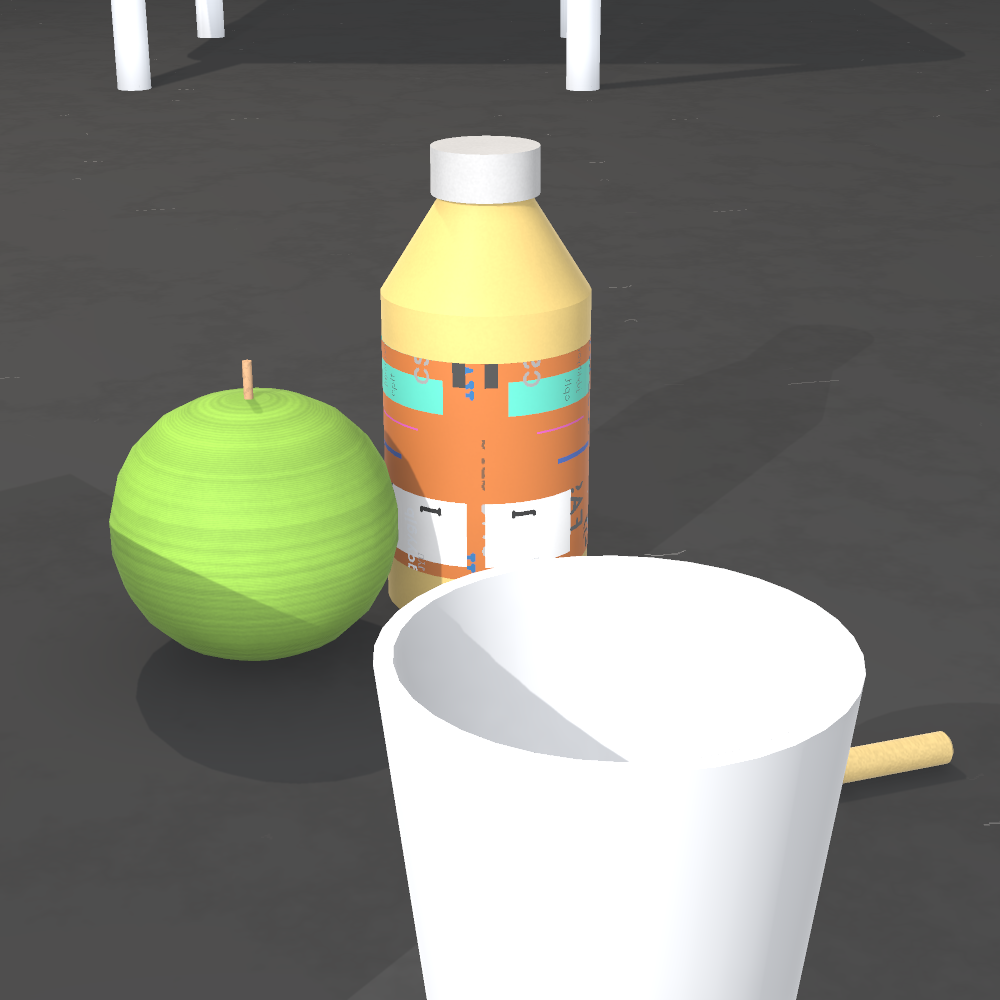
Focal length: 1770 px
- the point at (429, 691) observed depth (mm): 286
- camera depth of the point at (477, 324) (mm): 467
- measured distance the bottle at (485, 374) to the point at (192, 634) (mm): 103
